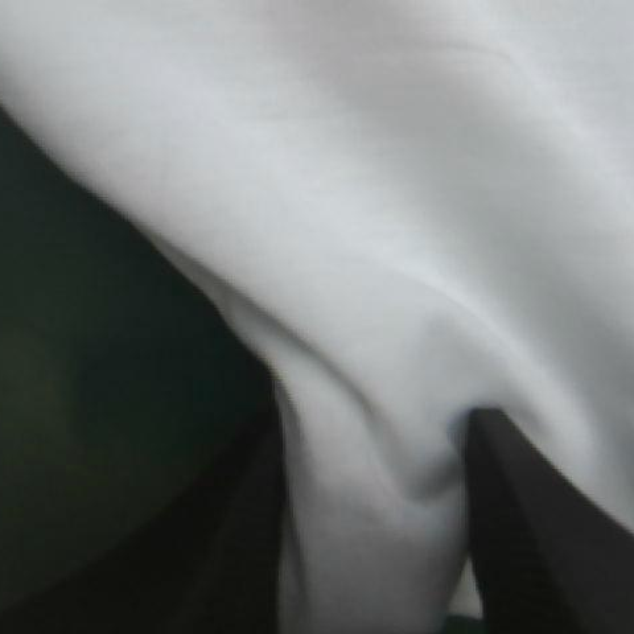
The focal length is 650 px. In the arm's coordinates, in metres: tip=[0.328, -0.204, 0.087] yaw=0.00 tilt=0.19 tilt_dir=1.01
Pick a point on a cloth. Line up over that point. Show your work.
Cloth: pixel (449, 208)
Where the gripper would land: (385, 454)
Error right in the picture ≈ 0.014 m
Error up in the picture ≈ 0.044 m
Picture right, in the arm's axes = (cos(yaw), sin(yaw)) = (cos(0.00), sin(0.00)) = (1.000, 0.000)
Picture up, in the arm's axes = (-sin(yaw), cos(yaw)) = (0.000, 1.000)
Move = error right * picture right + error up * picture up = 0.014 * (1.000, 0.000) + 0.044 * (0.000, 1.000) = (0.014, 0.044) m
Goal = tip + move = (0.328, -0.204) + (0.014, 0.044) = (0.342, -0.160) m
Distance to move = sqrt(0.014^2 + 0.044^2) = 0.046 m
Lined up before the move (within 0.02 m)? 0.046 >= 0.02, so no
